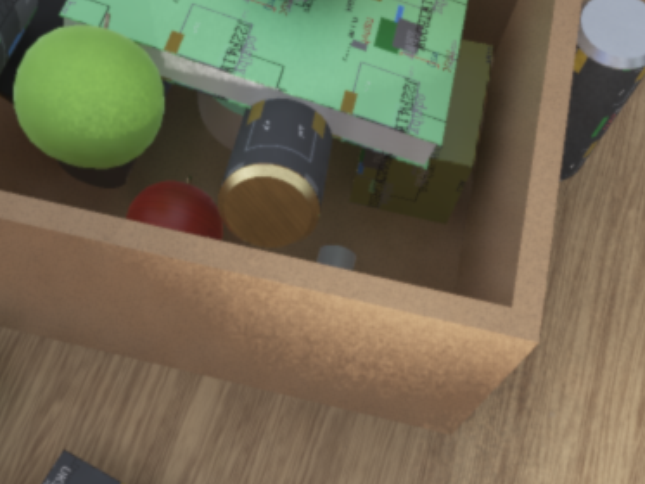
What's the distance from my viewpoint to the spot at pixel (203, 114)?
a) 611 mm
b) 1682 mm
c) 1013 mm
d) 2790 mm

a)

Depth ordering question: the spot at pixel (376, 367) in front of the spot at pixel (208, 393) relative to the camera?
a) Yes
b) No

a)

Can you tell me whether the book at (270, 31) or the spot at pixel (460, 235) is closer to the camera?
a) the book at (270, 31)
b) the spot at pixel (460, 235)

a)

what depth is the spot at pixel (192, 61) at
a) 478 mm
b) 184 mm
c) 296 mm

a)

